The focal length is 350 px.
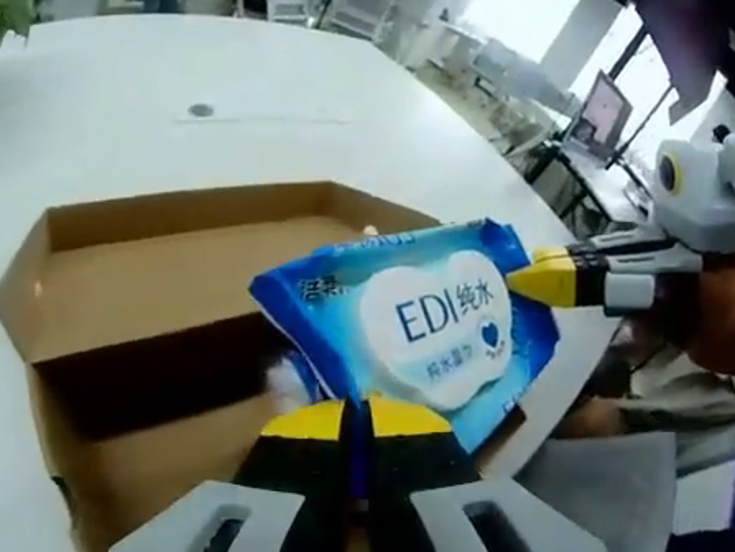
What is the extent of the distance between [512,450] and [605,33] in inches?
196.12

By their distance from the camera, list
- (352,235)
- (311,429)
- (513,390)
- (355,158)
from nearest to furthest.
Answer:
(311,429) → (513,390) → (352,235) → (355,158)

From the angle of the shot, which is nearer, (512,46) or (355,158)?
(355,158)

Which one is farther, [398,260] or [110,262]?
[110,262]

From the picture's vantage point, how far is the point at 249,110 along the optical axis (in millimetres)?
476

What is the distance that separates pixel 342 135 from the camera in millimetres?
537

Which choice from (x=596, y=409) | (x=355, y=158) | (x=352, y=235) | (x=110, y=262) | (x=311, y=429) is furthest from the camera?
(x=596, y=409)

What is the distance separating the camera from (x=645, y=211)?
1.516m

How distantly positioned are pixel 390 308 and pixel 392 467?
2.89 inches

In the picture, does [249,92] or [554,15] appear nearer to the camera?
[249,92]

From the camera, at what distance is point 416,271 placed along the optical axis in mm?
157

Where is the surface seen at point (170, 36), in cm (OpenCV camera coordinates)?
(-44.4, -52.6, 54.5)

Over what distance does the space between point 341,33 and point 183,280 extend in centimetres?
333.3

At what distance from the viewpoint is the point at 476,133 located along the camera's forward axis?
828 millimetres

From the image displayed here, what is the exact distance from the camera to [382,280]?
0.472 feet

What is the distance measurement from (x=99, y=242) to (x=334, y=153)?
35.5 cm

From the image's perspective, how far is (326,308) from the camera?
12.5 centimetres

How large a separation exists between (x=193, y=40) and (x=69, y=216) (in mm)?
611

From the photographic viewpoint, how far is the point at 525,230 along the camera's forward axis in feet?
1.985

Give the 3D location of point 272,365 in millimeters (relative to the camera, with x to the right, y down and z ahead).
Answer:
(-75, 72, 261)

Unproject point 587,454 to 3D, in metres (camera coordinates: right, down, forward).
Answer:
(0.235, 0.196, 0.281)

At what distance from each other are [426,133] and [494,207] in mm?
223

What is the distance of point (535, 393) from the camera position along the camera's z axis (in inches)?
14.65
